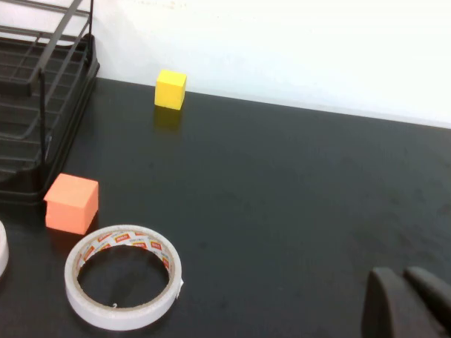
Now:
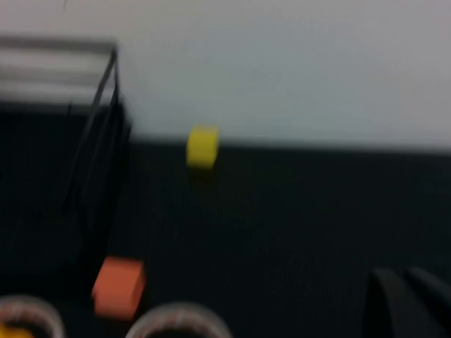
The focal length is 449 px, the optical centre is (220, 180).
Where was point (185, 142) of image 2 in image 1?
[154, 85]
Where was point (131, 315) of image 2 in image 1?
[82, 230]
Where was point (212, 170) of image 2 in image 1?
[178, 115]
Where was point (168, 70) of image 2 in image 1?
[143, 11]
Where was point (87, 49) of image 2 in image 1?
out of view
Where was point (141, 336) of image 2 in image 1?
[91, 246]
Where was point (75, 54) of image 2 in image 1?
out of view
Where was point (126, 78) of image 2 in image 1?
[99, 15]
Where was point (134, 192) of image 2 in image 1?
[96, 124]
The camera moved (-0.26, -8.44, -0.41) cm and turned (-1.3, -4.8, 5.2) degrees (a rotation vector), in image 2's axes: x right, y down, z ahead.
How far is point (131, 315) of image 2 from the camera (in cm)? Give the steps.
Same point in image 1: (82, 230)
Lens distortion: small
Without the rotation = (82, 230) rotated by (1.3, 4.8, -5.2) degrees = (127, 229)
Parallax in y = 229 − 315 = -86 px
Pixels from centre = 229 − 180 = 49 px
Depth = (focal length × move down − pixels from centre × move ahead) / parallax = (449 × (-8.44) − 49 × (-0.41)) / (-86) = (-3789.56 − (-20.09)) / (-86) = -3769.47 / (-86) = 43.8 cm
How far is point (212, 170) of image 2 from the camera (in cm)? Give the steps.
Same point in image 1: (178, 115)
Lens distortion: small
Without the rotation = (178, 115) rotated by (1.3, 4.8, -5.2) degrees = (209, 107)
Parallax in y = 107 − 170 = -63 px
Pixels from centre = 107 − 180 = -73 px
Depth = (focal length × move down − pixels from centre × move ahead) / parallax = (449 × (-8.44) − (-73) × (-0.41)) / (-63) = (-3789.56 − 29.93) / (-63) = -3819.49 / (-63) = 60.6 cm
